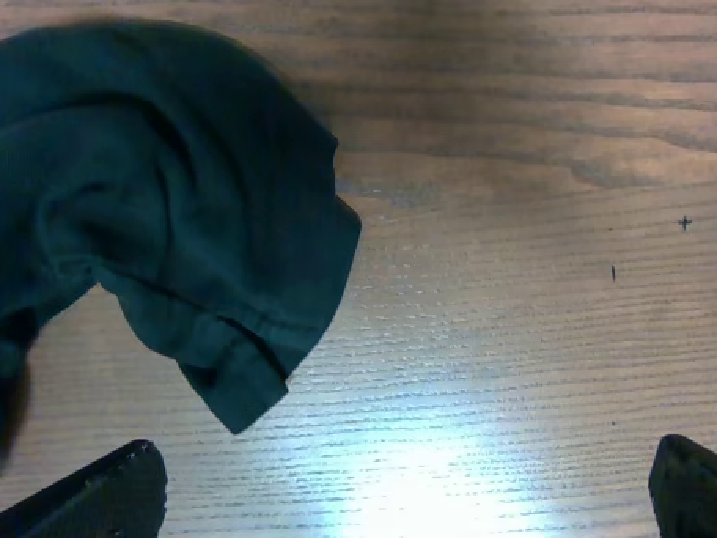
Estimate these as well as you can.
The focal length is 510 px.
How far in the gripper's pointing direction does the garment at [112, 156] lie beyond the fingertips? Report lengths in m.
Around 0.108 meters forward.
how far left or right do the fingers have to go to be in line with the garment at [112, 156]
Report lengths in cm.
Just about 9.9 centimeters left.
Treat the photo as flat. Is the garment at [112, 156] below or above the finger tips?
The garment at [112, 156] appears above the finger tips in the photo.
